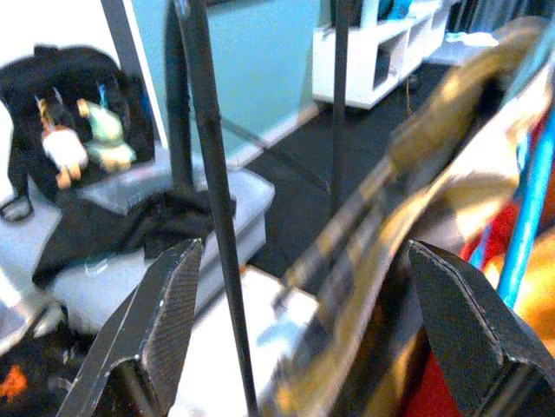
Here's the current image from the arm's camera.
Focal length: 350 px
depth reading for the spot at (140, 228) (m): 0.785
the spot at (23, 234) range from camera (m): 0.897
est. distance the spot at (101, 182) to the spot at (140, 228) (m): 0.164
